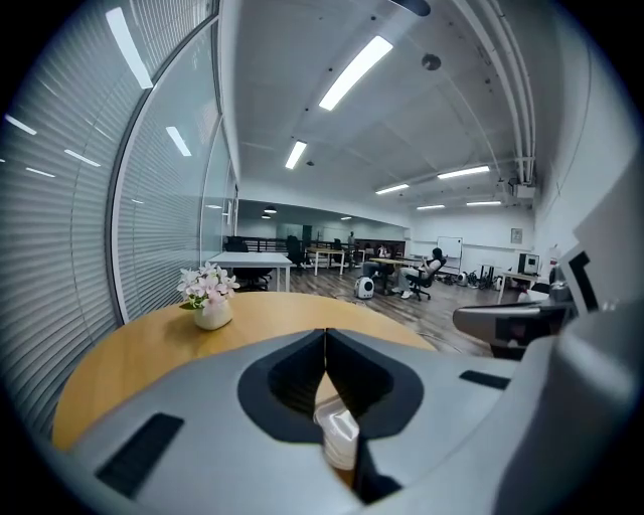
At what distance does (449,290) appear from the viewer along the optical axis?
3.385 metres

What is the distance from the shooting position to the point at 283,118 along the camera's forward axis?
2502 millimetres

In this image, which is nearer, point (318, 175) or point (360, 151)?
point (360, 151)

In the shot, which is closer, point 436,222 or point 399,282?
point 399,282

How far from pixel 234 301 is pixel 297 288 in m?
2.547

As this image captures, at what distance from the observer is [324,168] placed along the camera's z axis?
4.569m

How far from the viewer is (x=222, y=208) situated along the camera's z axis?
2.164 meters

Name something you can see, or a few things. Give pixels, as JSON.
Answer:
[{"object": "tray", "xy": [336, 433]}]

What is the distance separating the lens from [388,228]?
610.5 cm

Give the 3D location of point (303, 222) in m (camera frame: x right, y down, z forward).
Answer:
(-0.659, -1.179, 5.160)

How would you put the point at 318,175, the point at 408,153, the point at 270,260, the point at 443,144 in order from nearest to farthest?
the point at 270,260 < the point at 443,144 < the point at 408,153 < the point at 318,175

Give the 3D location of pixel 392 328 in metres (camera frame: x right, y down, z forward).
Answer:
(0.261, 0.266, 0.504)

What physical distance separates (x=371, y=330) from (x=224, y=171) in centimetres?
275.9

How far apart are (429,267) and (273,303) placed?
10.580ft

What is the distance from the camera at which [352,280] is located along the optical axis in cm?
410.1

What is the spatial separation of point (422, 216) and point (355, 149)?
435.3cm

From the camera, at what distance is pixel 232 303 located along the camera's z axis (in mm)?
610

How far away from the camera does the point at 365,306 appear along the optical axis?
2440mm
